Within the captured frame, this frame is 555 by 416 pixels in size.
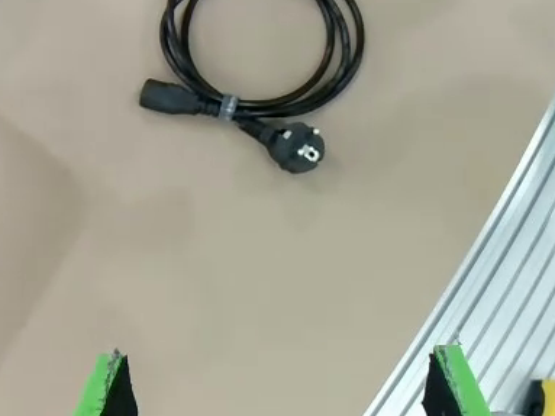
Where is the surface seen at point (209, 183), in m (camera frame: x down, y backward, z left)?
(-0.019, -0.402, 0.052)

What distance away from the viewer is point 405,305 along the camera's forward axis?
0.41 meters

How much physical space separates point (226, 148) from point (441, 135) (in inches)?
7.22

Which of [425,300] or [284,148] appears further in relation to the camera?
[425,300]

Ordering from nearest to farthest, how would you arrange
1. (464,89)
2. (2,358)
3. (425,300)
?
(2,358), (425,300), (464,89)

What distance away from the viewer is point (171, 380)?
0.38 m

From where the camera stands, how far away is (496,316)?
0.58 m

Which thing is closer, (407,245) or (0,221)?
(0,221)

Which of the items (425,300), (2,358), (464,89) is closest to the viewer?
(2,358)

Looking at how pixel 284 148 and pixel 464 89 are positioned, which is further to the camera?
pixel 464 89

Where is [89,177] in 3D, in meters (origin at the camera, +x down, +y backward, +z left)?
(-0.026, -0.388, 0.145)

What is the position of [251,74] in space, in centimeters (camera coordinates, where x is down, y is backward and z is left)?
(-10.8, -41.8, 2.1)

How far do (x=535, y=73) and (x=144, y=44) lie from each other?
0.36 m

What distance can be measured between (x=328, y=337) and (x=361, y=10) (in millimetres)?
281

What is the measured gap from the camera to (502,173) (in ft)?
1.45

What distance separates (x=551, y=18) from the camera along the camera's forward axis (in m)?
0.48

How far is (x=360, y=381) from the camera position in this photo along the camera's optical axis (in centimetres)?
40.0

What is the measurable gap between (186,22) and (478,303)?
44.0 cm

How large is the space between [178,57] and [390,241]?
224mm

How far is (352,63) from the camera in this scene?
1.402 ft

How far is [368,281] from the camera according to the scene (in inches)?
16.21

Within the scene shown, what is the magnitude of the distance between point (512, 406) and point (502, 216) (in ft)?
0.77

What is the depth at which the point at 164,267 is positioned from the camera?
38.9cm
